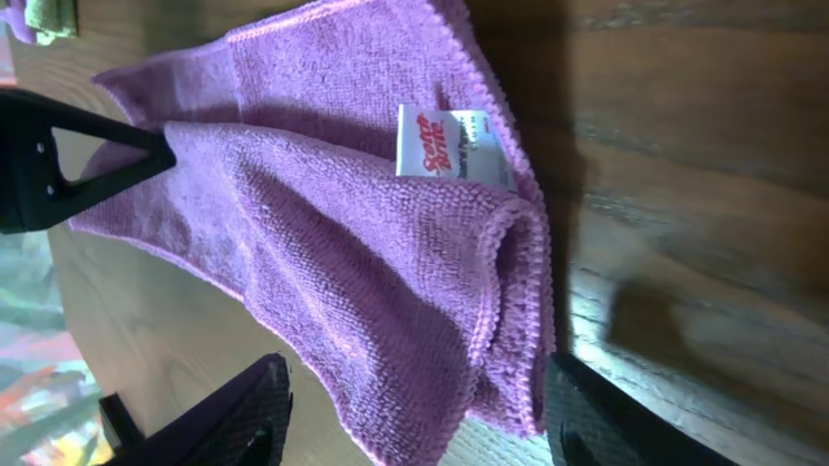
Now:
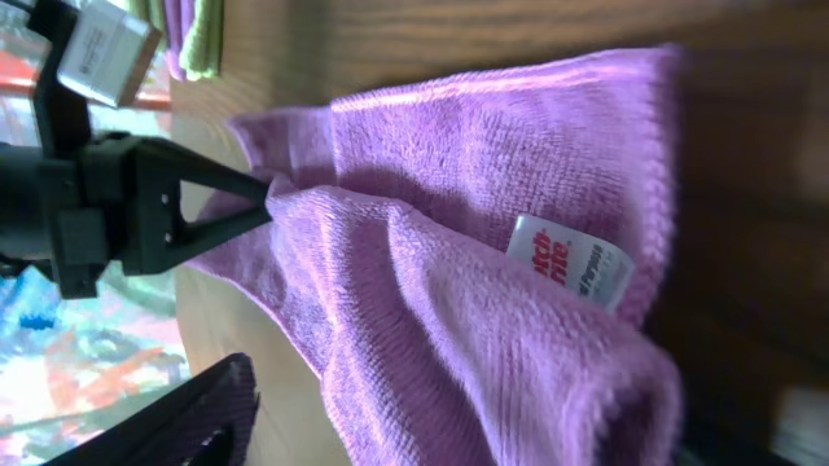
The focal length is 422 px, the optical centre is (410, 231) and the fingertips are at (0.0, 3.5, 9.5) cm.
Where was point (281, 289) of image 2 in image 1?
[185, 235]
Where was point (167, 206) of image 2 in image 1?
[45, 159]
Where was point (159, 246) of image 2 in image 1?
[41, 199]
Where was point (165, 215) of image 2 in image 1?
[44, 170]
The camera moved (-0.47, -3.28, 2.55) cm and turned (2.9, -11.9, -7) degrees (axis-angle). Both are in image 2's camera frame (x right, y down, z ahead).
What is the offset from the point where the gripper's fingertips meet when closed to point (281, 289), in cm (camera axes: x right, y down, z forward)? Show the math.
Match in image 1: (185, 235)
Lens distortion: small
Without the rotation = (185, 235) rotated by (-2.9, 11.9, 7) degrees = (287, 235)
Disparity in y = 235 - 289 = -54 px
Pixels from centre = 235 - 231 = 4 px
Depth = (focal length × move down - pixels from centre × move ahead) / disparity = (422 × (-3.28) - 4 × 2.55) / (-54) = (-1384.16 - 10.2) / (-54) = -1394.36 / (-54) = 25.8 cm
Right of the camera = (x - centre x) × depth / focal length = (281 - 410) × 25.8 / 422 = -7.9 cm
Down from the camera = (y - centre y) × depth / focal length = (289 - 231) × 25.8 / 422 = 3.5 cm
Offset = (right, down, depth) - fingertips = (-7.9, 3.5, 25.8) - (0.0, 3.5, 9.5) = (-7.9, 0.0, 16.3) cm
Between the fingers? no
